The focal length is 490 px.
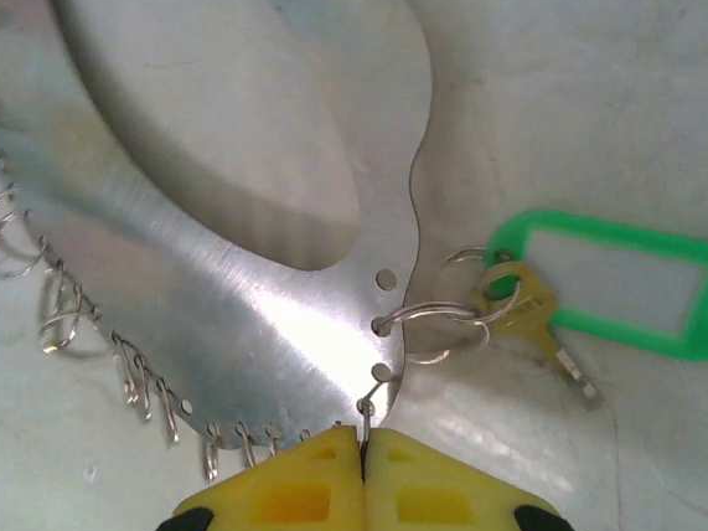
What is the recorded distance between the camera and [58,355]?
6.46 inches

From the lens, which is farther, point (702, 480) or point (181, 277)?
point (181, 277)

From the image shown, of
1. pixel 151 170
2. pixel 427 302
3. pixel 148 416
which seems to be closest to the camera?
pixel 427 302

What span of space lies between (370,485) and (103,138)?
113 mm

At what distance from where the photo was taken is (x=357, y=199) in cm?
10.9

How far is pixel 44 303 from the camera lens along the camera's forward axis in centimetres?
16.1

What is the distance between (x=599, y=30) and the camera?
84 millimetres

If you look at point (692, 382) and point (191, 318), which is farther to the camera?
point (191, 318)

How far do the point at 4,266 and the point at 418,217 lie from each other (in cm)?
14.7

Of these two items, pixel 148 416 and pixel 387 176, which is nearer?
pixel 387 176

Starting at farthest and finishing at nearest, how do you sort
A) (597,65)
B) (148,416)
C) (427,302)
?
(148,416)
(427,302)
(597,65)

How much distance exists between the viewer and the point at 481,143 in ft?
0.315

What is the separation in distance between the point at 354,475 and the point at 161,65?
10.7 centimetres

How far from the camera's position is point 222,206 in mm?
124

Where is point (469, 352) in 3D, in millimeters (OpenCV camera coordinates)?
(25, 19, 106)

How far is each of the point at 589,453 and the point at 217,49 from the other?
0.402 ft

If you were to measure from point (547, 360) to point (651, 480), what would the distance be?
1.24 inches

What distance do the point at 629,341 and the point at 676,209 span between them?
26 millimetres

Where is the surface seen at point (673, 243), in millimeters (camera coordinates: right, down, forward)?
(57, -4, 87)

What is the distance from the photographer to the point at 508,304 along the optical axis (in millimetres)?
100

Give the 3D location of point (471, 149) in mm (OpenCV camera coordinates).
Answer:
(23, -23, 97)

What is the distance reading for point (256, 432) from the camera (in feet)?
0.416

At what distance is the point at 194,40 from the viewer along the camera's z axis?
11.7 cm
